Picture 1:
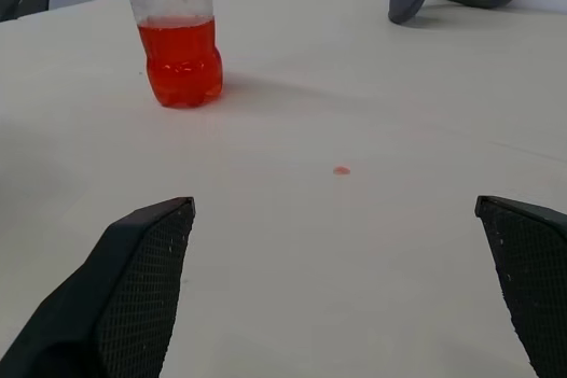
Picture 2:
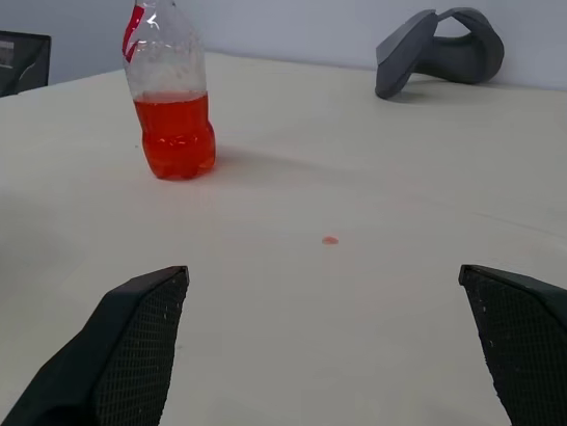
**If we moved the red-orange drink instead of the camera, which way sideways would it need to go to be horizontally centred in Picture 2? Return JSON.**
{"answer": "right"}

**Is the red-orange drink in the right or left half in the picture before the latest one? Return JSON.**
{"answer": "left"}

